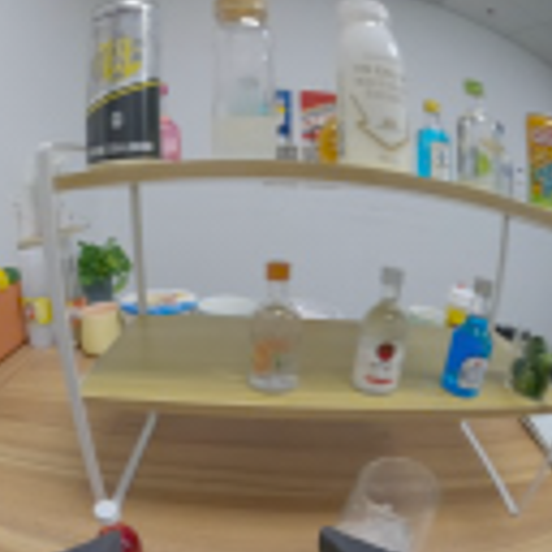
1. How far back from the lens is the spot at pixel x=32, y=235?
1.28 m.
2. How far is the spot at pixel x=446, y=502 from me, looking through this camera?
0.35 m.
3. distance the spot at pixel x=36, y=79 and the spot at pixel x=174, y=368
1.59 m.
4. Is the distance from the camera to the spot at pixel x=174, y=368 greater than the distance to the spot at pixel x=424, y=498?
Yes.
